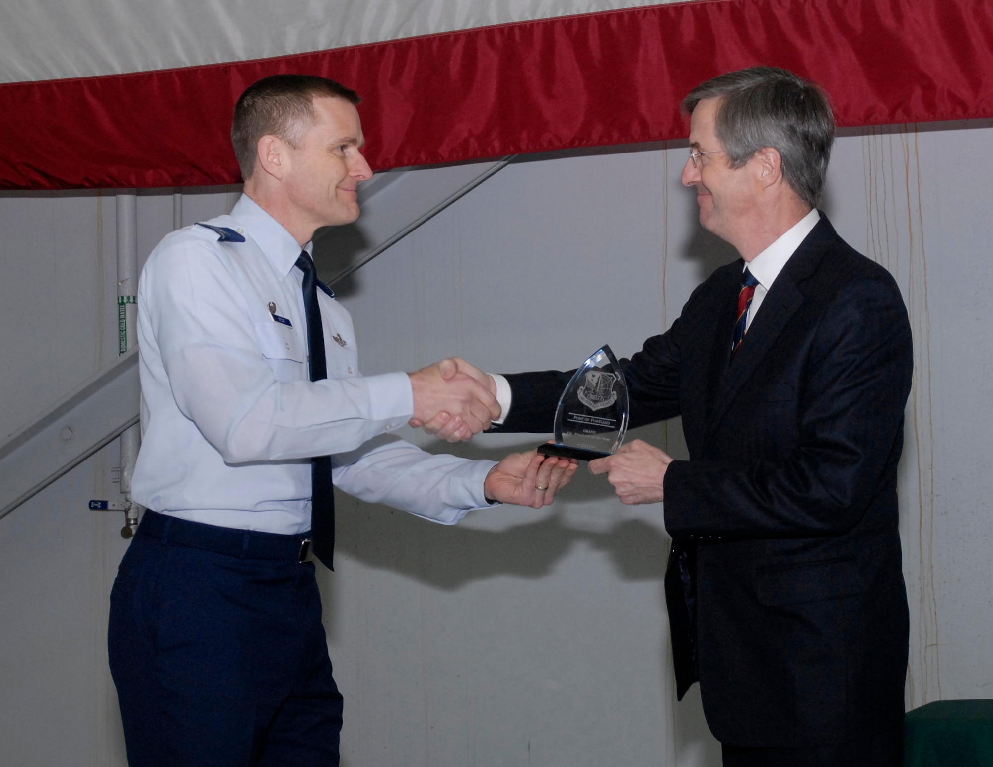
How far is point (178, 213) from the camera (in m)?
3.518
